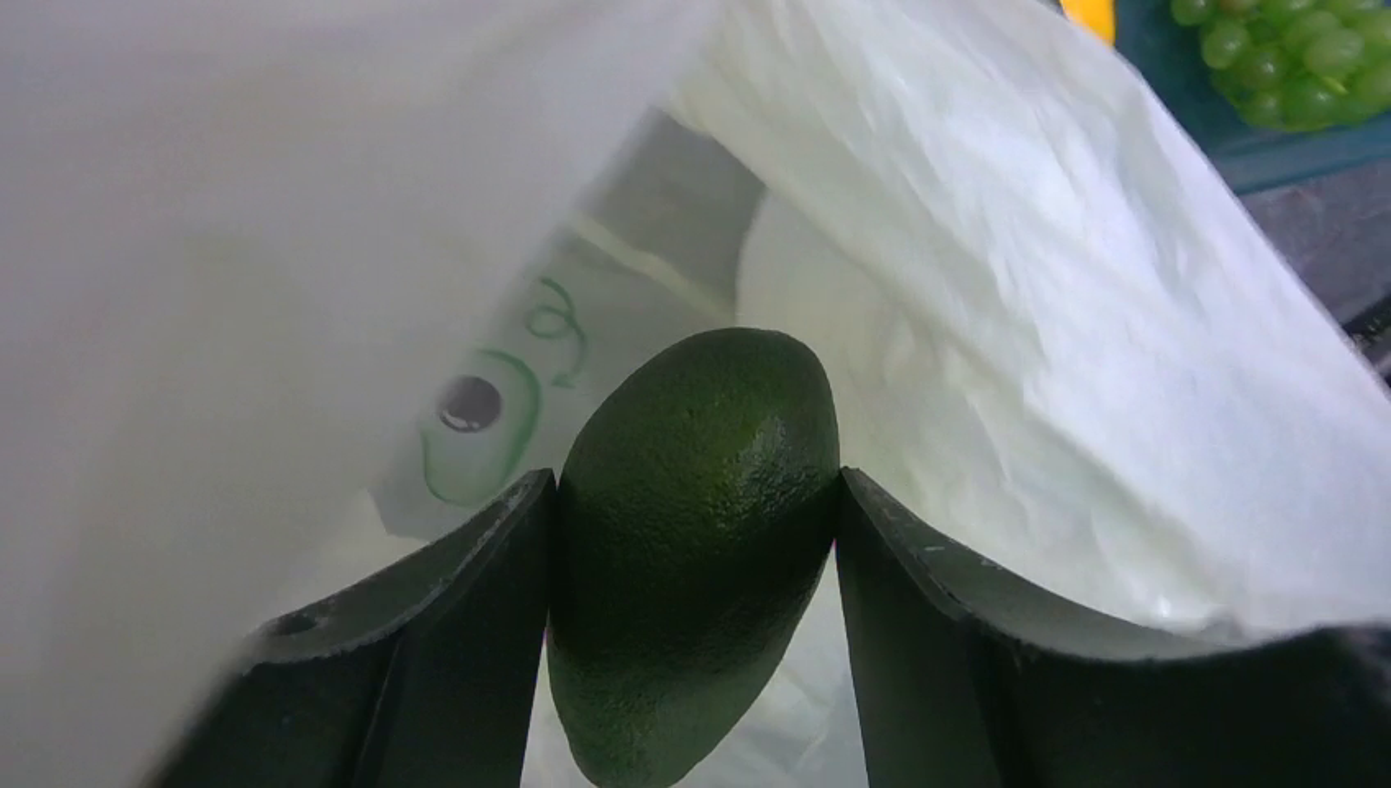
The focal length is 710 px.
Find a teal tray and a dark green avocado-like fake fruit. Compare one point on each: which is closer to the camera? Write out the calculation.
Teal tray: pixel (1262, 160), depth ≈ 25.5 cm
Dark green avocado-like fake fruit: pixel (702, 463), depth ≈ 12.3 cm
Depths: 12.3 < 25.5
Closer to the camera: dark green avocado-like fake fruit
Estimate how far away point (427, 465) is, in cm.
26.7
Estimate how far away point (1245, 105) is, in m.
0.33
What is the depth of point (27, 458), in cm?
23.8
